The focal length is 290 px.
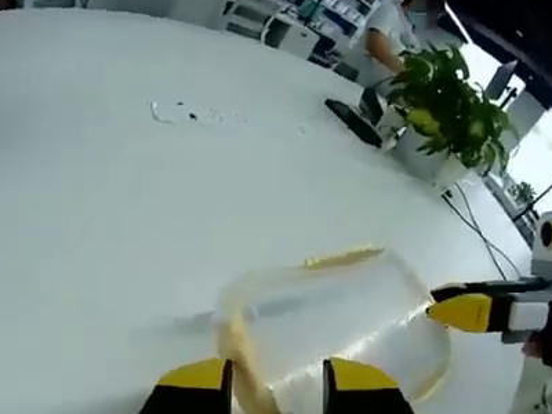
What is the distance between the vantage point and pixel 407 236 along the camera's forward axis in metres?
0.426

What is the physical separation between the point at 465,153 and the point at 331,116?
0.341 metres

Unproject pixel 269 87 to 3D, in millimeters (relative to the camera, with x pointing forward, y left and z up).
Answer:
(593, 14, 257)

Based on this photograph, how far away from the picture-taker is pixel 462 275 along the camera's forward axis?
17.66 inches

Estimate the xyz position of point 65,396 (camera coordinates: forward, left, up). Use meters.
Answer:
(0.108, 0.123, -0.106)

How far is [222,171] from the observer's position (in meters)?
0.316

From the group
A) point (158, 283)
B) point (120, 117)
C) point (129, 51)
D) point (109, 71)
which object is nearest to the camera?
point (158, 283)

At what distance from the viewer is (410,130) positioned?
0.660 m

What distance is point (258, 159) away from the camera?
368 millimetres

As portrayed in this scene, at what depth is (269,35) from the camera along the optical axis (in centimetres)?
300.6

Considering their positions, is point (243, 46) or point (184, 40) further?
point (243, 46)

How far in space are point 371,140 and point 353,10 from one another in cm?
538.5

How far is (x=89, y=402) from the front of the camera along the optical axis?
0.374ft

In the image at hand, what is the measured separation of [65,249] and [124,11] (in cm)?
83.4

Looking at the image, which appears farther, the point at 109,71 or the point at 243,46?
the point at 243,46

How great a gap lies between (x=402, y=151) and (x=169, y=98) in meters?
0.567

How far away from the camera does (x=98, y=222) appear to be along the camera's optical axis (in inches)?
7.90

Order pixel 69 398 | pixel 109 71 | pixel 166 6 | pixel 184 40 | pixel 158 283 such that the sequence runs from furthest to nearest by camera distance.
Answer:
1. pixel 166 6
2. pixel 184 40
3. pixel 109 71
4. pixel 158 283
5. pixel 69 398

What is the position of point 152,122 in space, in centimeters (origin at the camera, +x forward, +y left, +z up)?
(31.9, 14.7, 10.3)

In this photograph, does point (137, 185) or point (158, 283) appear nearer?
point (158, 283)

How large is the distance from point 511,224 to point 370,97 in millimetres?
1188

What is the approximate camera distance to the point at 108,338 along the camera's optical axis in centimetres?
14.9

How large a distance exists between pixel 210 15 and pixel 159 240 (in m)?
0.904
